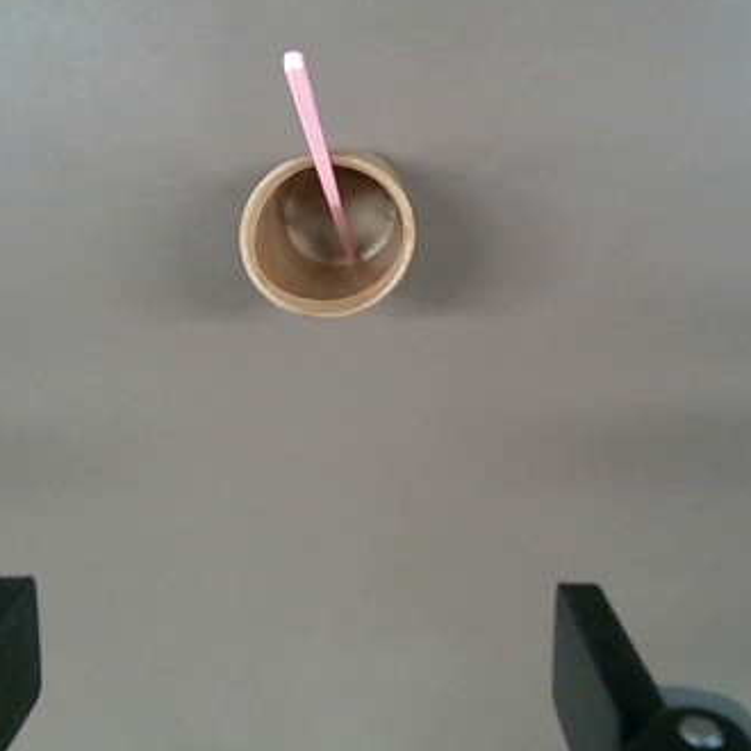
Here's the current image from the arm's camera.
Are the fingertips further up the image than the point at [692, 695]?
Yes.

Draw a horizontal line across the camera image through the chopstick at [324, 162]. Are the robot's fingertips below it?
Yes.

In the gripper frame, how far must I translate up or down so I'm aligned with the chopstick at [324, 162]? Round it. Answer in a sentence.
Go 0.09m up.

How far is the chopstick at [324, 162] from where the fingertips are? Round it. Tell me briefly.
approx 0.26m

